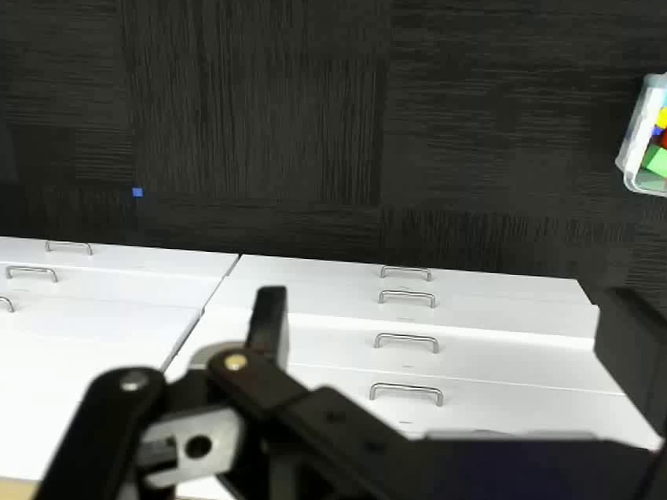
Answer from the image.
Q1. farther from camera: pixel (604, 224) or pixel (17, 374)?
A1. pixel (604, 224)

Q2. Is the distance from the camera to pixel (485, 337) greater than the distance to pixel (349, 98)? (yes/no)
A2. no

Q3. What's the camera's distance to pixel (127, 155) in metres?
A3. 1.45 metres

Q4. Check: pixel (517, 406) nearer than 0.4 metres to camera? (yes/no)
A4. no

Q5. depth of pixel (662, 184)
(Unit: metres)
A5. 1.26 metres

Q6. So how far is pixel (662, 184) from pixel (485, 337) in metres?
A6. 0.57 metres

